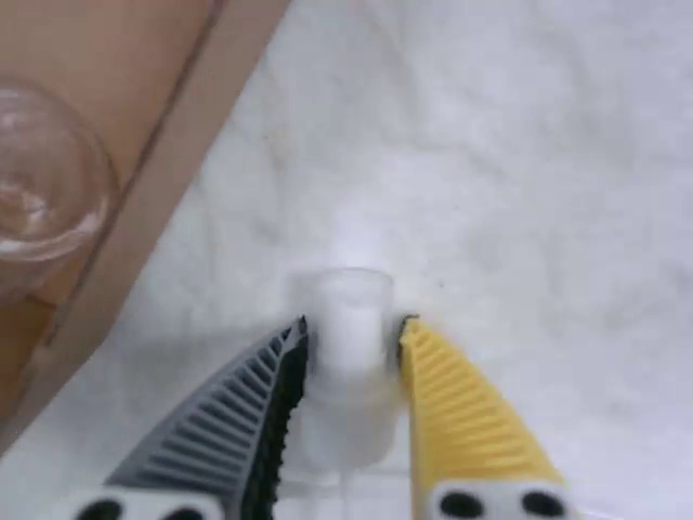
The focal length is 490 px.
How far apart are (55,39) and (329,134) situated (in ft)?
0.235

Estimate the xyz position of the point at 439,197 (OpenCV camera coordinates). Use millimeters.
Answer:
(23, -16, 123)

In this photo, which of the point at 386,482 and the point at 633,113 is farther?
the point at 386,482

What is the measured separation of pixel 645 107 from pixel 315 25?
0.079m

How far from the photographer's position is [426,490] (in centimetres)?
8.3

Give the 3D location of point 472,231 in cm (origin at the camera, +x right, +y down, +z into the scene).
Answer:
(3.2, -0.8, 12.6)

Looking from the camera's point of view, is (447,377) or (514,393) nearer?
(447,377)

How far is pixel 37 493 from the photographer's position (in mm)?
160

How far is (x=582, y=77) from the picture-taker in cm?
11.3

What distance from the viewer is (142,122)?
0.411 feet

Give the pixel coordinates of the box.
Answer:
(164,184)

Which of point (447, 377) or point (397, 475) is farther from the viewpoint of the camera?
point (397, 475)

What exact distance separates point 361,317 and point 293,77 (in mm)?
62

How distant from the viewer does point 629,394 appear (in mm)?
139

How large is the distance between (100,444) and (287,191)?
0.334 feet

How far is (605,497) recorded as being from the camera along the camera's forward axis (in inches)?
5.96

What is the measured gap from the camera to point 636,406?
140 millimetres

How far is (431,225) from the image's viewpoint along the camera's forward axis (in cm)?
12.6
